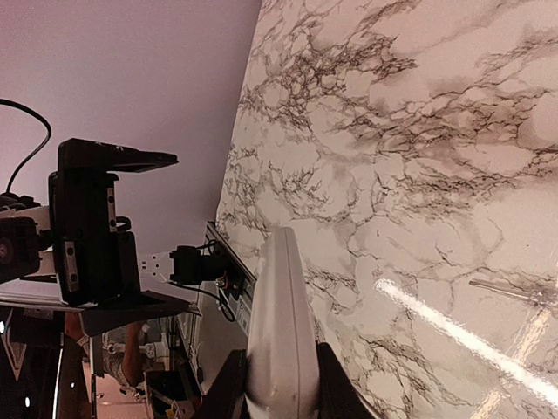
delta depth point [185, 61] vs point [468, 55]?

0.510 m

Find which of point [118, 196] and point [329, 219] lies farther from the camera.

Point [118, 196]

Is point [176, 67] set back farther from the camera than point [488, 157]?

Yes

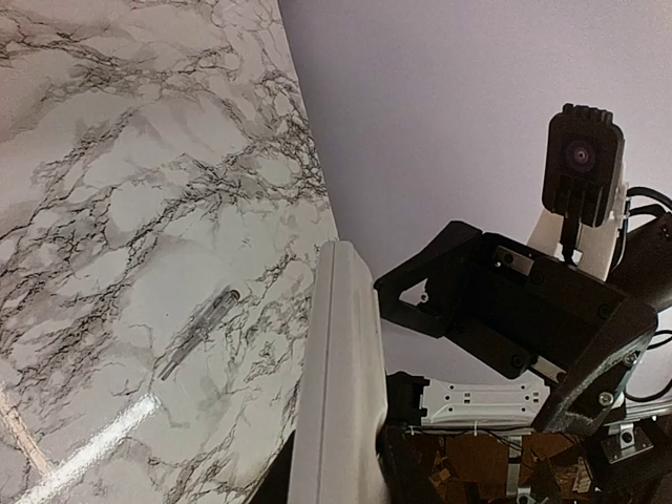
delta depth point [148, 268] vs point [60, 452]?

0.110 m

Find which of point [259, 324] and point [412, 233] lies farther from the camera.

Point [412, 233]

Is point [501, 104] set back farther from the camera than point [552, 376]?

Yes

